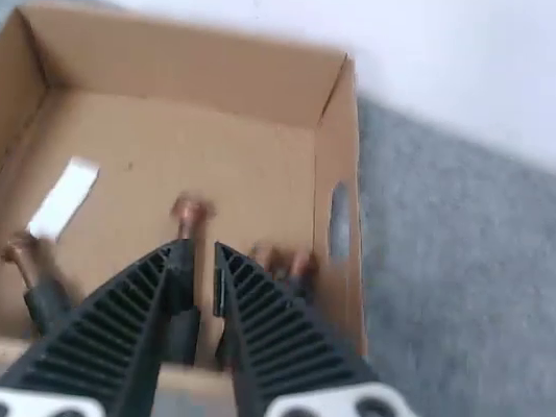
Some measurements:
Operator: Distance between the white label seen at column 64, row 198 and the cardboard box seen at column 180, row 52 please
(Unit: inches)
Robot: 4.3 in
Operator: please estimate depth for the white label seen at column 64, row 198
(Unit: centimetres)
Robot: 26.6 cm
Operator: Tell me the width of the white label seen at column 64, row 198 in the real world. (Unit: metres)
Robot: 0.018 m
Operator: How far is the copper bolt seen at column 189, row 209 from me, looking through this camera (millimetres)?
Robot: 256 mm
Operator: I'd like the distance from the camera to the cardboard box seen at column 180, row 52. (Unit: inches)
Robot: 11.0 in
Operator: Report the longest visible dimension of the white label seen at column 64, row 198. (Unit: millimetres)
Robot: 51 mm
